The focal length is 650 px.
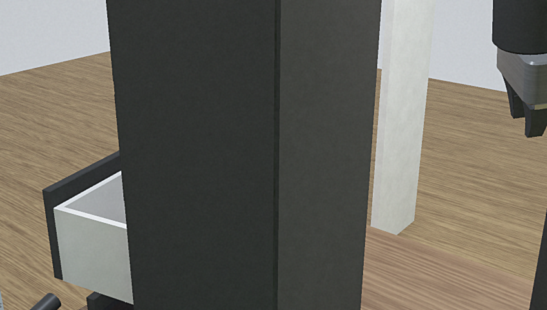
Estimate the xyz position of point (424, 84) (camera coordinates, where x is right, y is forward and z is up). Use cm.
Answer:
(63.8, 275.4, 29.6)

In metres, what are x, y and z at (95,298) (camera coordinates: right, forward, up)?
(-0.212, 0.778, -0.171)

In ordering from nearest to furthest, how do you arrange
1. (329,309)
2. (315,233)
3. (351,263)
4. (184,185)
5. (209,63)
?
(209,63) → (184,185) → (315,233) → (329,309) → (351,263)

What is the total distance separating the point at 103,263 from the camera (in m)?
0.747

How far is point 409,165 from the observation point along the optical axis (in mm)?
2838

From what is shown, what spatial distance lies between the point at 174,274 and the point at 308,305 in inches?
6.03

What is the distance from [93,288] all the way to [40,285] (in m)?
1.922

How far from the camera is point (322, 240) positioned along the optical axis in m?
0.721

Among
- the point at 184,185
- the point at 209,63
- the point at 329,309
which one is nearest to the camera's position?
the point at 209,63

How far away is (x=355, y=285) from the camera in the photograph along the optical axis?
87.5cm

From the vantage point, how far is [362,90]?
75.4cm

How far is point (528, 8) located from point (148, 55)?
341 mm

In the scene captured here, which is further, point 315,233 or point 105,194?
point 105,194

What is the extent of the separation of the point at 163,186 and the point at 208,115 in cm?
9.9

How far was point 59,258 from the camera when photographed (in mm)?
778

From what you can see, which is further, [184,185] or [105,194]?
[105,194]

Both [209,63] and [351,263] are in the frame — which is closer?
[209,63]

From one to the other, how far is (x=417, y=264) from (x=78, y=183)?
58.7 centimetres

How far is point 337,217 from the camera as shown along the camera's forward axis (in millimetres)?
755

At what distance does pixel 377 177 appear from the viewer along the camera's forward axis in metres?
2.645

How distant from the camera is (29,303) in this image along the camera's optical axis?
2416mm

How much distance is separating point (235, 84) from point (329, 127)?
14.8 centimetres

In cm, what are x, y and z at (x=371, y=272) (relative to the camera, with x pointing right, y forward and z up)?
(16.1, 106.9, -19.3)
